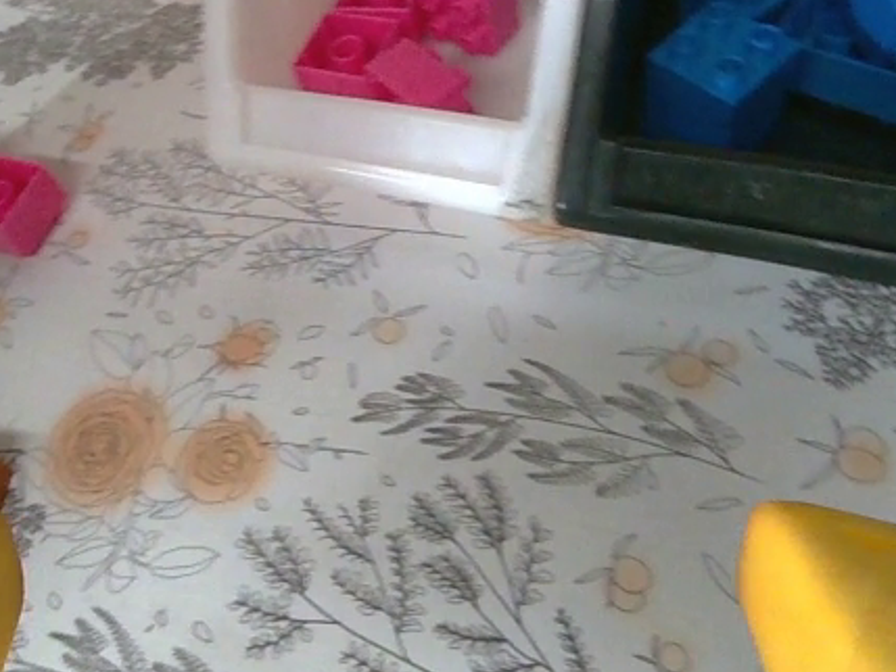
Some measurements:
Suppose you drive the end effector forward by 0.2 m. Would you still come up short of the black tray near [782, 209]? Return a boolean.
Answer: False
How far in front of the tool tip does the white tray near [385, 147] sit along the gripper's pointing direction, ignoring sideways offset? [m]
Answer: 0.174 m.
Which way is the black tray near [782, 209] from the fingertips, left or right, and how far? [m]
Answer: Right 0.109 m.
